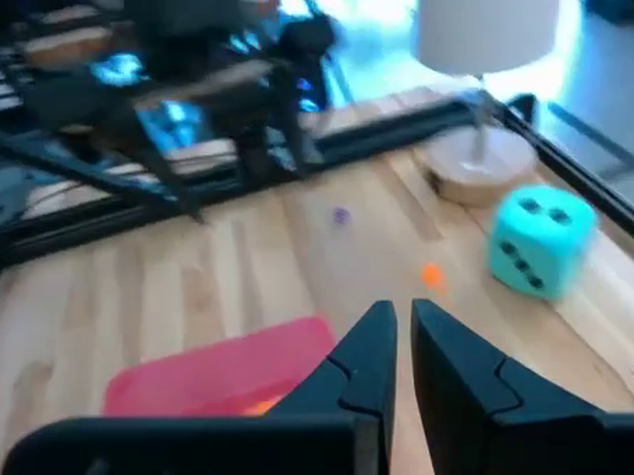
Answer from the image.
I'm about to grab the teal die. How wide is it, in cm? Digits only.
8
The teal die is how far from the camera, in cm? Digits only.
42
